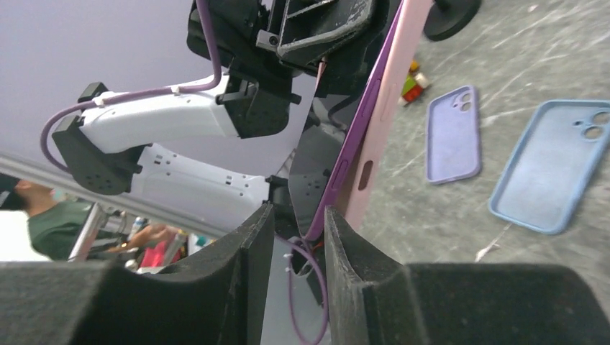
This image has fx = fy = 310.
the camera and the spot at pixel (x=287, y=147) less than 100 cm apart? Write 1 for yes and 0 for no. 1
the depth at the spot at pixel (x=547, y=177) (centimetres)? Approx. 33.6 cm
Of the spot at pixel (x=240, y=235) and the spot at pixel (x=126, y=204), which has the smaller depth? The spot at pixel (x=240, y=235)
